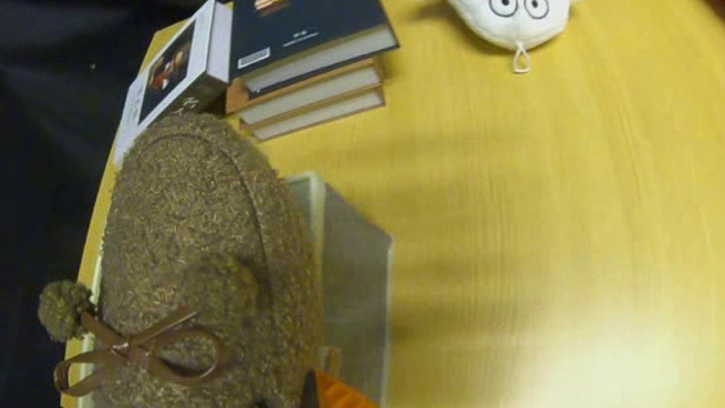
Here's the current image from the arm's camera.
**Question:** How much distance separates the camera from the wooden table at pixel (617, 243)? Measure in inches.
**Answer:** ~12.5 inches

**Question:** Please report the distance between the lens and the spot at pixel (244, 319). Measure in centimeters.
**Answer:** ~11.0 centimeters

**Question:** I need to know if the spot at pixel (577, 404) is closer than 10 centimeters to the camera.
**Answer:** no

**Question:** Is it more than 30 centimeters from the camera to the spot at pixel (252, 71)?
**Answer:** yes

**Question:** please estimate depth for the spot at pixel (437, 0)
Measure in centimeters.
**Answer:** ~49.8 centimeters

